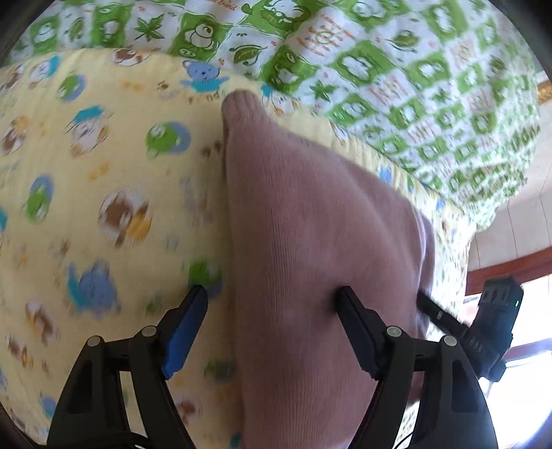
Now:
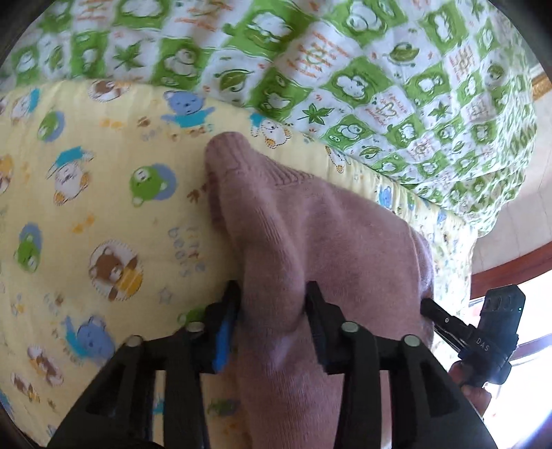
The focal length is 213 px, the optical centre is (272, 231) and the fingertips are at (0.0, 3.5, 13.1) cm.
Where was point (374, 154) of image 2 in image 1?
[376, 134]
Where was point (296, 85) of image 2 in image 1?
[304, 62]
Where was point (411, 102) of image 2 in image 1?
[412, 85]
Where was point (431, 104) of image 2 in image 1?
[431, 89]
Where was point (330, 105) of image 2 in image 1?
[335, 82]
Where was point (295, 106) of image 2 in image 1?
[303, 82]
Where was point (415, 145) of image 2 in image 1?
[416, 128]
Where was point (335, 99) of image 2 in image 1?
[341, 78]
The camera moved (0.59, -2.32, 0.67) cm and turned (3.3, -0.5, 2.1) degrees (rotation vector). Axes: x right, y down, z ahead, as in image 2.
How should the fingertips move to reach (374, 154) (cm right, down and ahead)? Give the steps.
In image 1: (376, 134)
Lens distortion: too large to triangulate
Estimated depth ≈ 24.0 cm
Right of the camera ≈ 13.3 cm
Down from the camera ≈ -10.0 cm
From the fingertips = (right, down, depth) - fingertips = (13.3, -10.0, 24.0) - (0.0, 3.5, 13.1) = (13.3, -13.5, 10.9) cm
If I closed now, would that point be between the fingertips? no
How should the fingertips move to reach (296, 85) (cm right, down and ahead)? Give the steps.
In image 1: (304, 62)
Lens distortion: too large to triangulate
Estimated depth ≈ 15.2 cm
Right of the camera ≈ 2.1 cm
Down from the camera ≈ -12.7 cm
From the fingertips = (right, down, depth) - fingertips = (2.1, -12.7, 15.2) - (0.0, 3.5, 13.1) = (2.1, -16.2, 2.1) cm
If I closed now, would that point be between the fingertips? no
